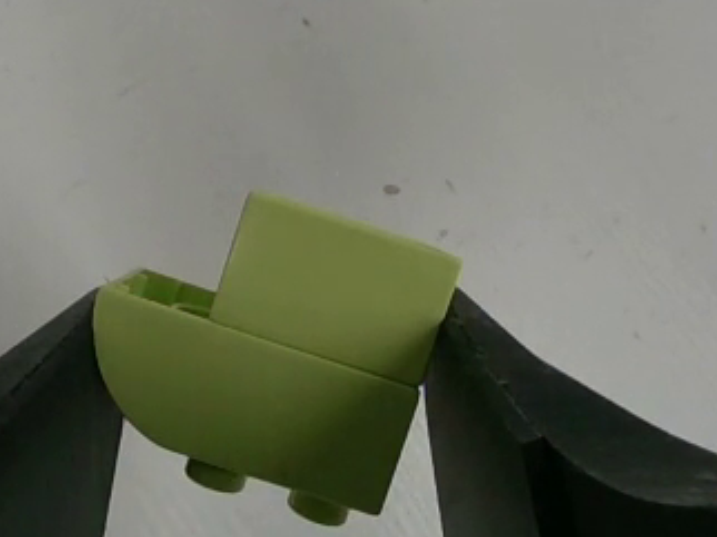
the yellow-green lego at (281, 379) width, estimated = 1.9 inches
camera-to-yellow-green lego at (281, 379) distance = 4.9 inches
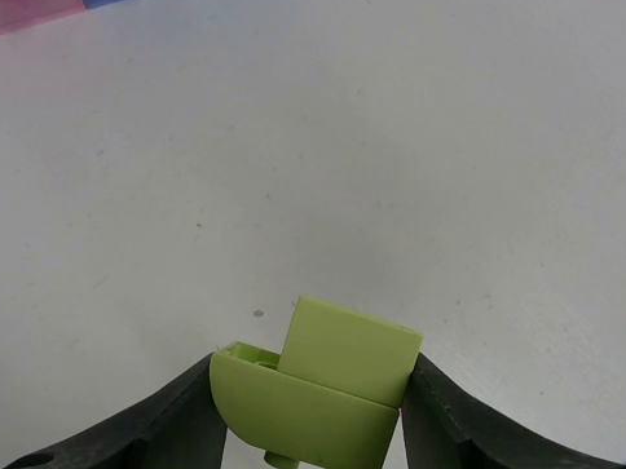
camera-to-yellow-green lego at (318, 403) distance = 4.9 inches
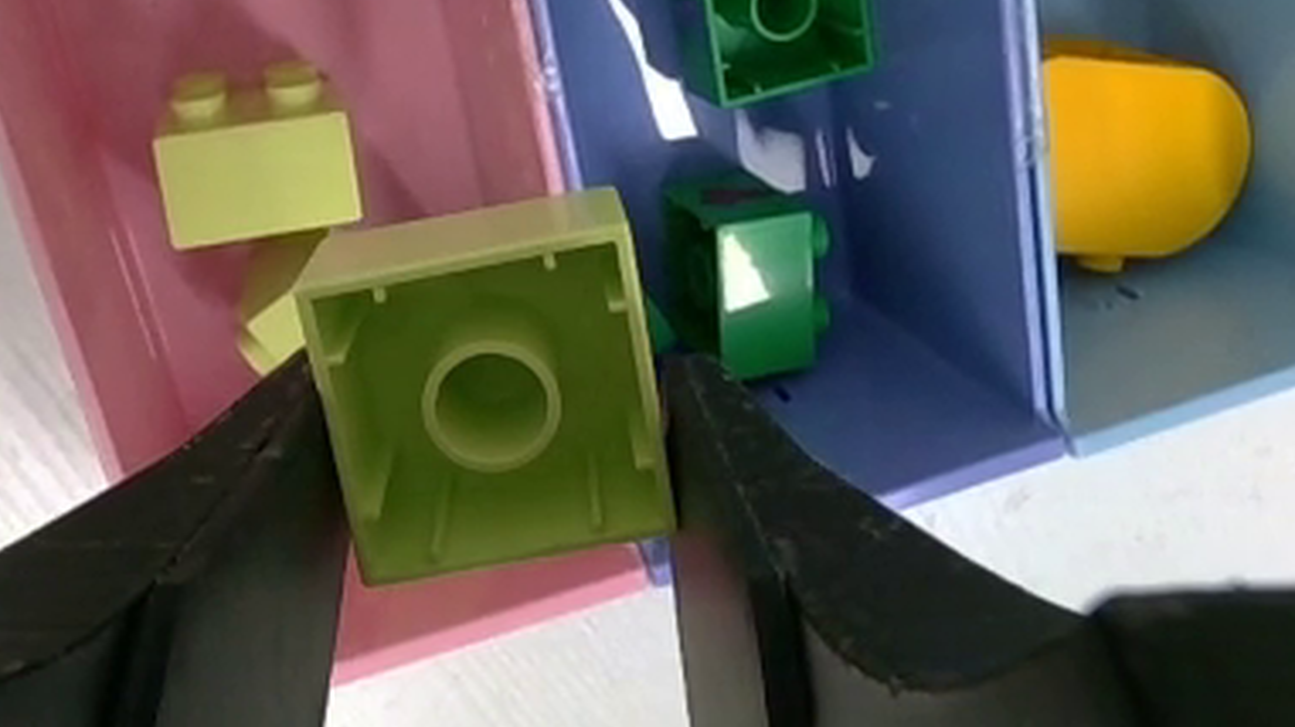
camera-to-yellow-green lego at (256, 164) distance = 8.5 inches
